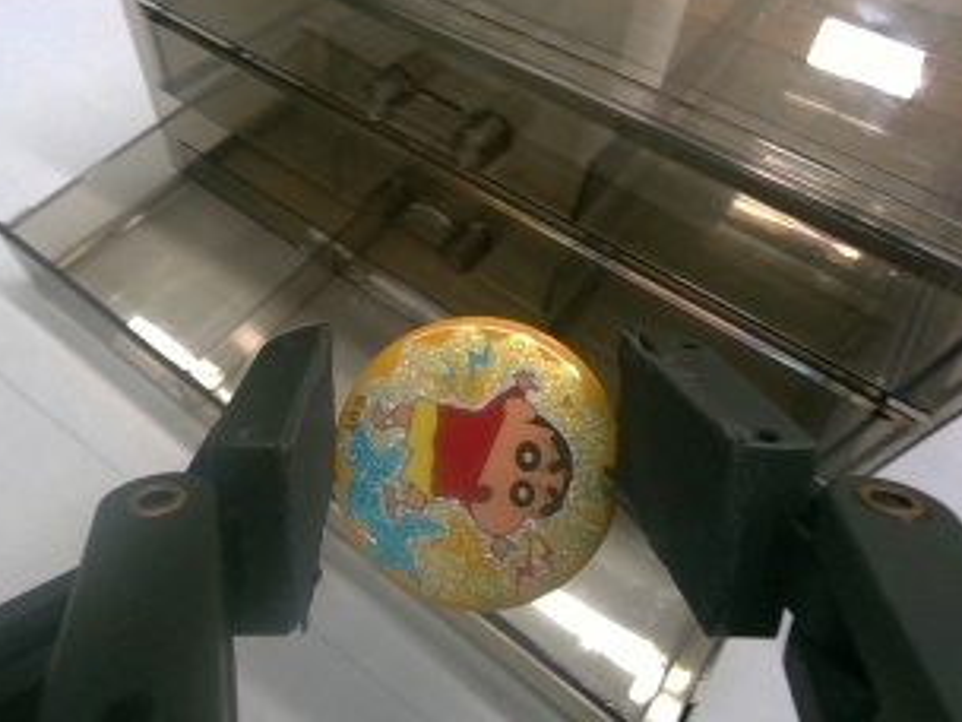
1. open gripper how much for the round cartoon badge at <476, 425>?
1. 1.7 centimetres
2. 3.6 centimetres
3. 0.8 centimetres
2
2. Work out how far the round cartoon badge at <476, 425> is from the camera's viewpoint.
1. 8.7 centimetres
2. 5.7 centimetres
1
